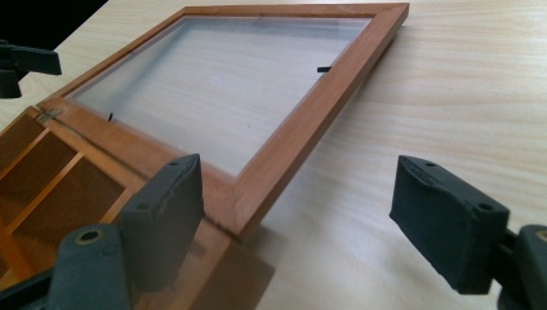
[request] What is the distance between the camera and point <199, 62>? No need to be exact.
[reply] 28 cm
[request] Point <227, 79> is how far from the camera? No need to be exact.
[reply] 25 cm
[request] If I'm looking through this camera, how far away is point <399, 252>? No need to be exact.
[reply] 13 cm
[request] Determine whether point <65, 200> is positioned farther from the camera than point <267, 173>. Write 1 for yes and 0 for no.
[reply] 1
[request] What distance separates point <177, 106> from the camera? No need to be exact.
[reply] 25 cm
[request] If I'm looking through this camera, how far away is point <524, 141>? No need to be exact.
[reply] 14 cm
